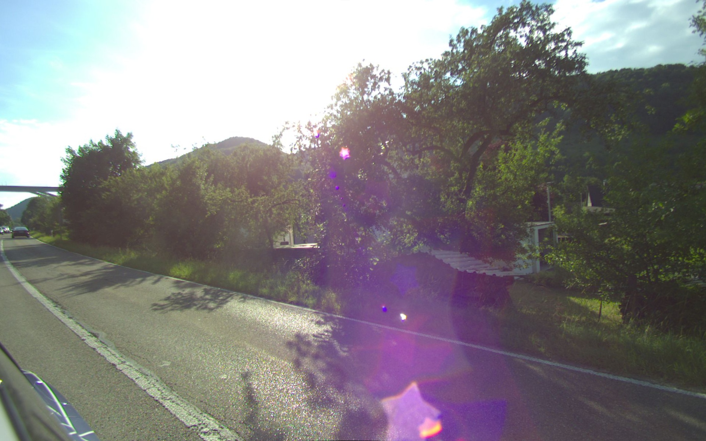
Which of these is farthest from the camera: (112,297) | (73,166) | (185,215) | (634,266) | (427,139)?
(73,166)

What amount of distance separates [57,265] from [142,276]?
6.42 m

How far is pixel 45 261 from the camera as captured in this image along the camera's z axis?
52.9ft

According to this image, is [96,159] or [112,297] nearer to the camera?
[112,297]

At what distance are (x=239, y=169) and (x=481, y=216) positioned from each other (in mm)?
14158

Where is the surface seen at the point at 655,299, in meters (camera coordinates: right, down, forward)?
(5.37, 1.36, 6.40)

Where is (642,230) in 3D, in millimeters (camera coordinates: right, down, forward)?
(4556, 172, 5664)

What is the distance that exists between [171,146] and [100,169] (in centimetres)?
874

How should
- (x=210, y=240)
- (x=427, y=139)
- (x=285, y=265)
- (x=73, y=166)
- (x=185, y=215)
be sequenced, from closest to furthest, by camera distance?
(x=427, y=139) < (x=285, y=265) < (x=210, y=240) < (x=185, y=215) < (x=73, y=166)

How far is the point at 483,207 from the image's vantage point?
10715 mm

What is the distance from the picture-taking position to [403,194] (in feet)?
27.2

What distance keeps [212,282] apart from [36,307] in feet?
11.1

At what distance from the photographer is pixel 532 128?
981 cm

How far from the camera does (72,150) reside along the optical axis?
2778cm

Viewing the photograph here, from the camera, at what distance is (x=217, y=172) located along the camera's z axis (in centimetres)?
2311

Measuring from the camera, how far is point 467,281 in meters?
7.85

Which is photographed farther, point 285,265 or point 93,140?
point 93,140

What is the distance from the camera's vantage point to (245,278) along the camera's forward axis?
363 inches

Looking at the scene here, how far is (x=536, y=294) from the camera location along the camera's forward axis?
13019 millimetres

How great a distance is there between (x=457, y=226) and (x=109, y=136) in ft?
100

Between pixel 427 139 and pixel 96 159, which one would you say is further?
pixel 96 159

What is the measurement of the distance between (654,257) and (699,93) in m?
2.46

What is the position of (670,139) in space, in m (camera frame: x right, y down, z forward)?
(5.20, -1.25, 5.92)
